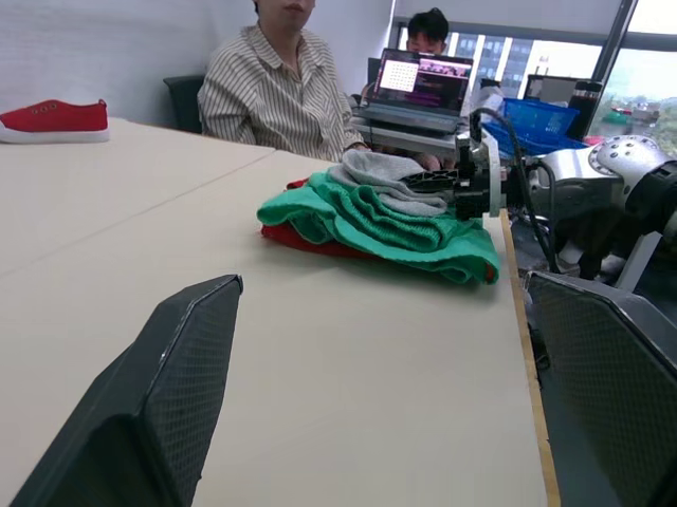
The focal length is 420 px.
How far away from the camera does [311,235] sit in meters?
0.396

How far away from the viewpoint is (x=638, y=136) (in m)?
0.397

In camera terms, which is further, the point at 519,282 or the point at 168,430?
the point at 519,282

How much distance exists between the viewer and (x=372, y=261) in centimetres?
40.4

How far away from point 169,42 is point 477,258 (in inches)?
31.54

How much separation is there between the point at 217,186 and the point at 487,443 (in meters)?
0.455

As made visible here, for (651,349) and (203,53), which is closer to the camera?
(651,349)

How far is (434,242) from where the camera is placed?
0.390 metres

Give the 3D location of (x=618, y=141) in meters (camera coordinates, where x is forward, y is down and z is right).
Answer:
(0.400, -0.109, 0.272)

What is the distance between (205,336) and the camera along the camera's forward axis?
0.252 feet

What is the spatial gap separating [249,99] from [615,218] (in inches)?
32.21

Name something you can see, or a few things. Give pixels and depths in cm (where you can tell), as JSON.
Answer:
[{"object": "laptop", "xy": [419, 83]}, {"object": "striped shirt", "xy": [279, 91], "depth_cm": 99.7}]

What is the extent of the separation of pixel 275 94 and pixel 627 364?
103.4cm

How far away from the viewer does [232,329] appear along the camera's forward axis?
3.77 inches

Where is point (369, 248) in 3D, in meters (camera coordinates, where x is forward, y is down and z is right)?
(0.374, -0.004, 0.028)

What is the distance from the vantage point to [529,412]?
0.252 m

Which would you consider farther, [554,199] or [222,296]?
[554,199]

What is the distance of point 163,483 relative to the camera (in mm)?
61
